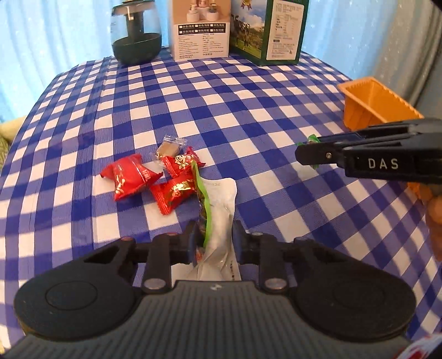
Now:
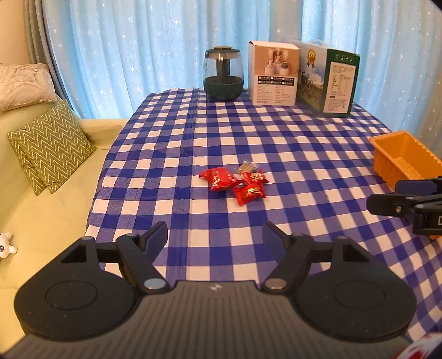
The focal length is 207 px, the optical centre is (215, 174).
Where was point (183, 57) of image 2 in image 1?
[94, 25]
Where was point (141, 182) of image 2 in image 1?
[34, 202]
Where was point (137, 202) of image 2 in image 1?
[32, 235]
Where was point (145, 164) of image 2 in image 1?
[39, 171]
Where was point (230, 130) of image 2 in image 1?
[144, 97]
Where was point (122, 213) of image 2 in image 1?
[20, 255]
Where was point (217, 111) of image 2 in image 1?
[129, 77]
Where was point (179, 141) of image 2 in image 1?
[77, 127]
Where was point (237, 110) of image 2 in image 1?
[155, 71]
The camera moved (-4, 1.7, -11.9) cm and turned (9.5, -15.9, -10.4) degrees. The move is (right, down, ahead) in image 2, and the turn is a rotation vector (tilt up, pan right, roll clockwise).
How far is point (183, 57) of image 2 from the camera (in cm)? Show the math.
In image 1: (94, 25)
Lens distortion: too large to triangulate
Estimated depth ~ 80.7 cm
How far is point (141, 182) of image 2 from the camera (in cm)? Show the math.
In image 1: (34, 202)
Lens distortion: too large to triangulate
Estimated depth ~ 34.5 cm
